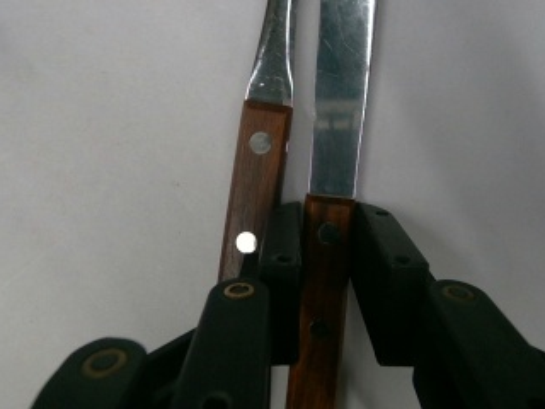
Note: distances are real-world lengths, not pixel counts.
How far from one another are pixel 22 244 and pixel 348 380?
0.360 ft

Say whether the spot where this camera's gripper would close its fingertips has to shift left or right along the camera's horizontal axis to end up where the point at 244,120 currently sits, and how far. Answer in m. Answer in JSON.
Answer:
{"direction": "left", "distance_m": 0.021}

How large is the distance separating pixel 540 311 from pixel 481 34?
8.0 centimetres

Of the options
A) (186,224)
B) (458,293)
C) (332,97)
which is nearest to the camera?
(458,293)

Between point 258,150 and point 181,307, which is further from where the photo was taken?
point 181,307

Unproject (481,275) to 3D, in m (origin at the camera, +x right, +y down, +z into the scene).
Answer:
(0.060, 0.020, 0.104)

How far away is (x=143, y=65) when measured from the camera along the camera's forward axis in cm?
10.5

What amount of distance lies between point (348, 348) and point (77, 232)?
0.09m

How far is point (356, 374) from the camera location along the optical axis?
11.2 cm

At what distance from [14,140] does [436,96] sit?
4.82 inches

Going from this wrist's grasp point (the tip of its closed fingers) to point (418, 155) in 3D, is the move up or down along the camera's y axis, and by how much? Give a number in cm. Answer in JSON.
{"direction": "up", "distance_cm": 2.0}

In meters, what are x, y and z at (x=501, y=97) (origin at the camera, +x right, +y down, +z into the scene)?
(0.061, -0.028, 0.095)

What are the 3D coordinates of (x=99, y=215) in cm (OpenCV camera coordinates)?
(-5.2, 0.3, 11.4)

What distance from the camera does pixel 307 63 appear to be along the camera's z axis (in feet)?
0.32

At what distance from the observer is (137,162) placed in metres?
0.11

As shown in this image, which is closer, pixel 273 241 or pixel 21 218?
pixel 273 241

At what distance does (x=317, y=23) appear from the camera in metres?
0.09

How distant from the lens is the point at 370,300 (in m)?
0.07

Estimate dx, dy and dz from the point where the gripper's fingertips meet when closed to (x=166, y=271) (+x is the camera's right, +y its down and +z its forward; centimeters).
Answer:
(-4.6, 1.4, 0.2)

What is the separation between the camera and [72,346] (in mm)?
122

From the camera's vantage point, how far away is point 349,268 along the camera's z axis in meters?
0.09

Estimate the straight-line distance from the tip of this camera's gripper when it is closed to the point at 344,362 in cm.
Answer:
4.3

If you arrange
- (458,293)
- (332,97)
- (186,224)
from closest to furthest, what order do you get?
(458,293)
(332,97)
(186,224)

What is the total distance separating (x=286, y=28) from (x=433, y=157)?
5.3cm

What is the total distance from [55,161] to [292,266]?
0.09m

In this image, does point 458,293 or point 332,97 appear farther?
point 332,97

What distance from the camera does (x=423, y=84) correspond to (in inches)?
3.83
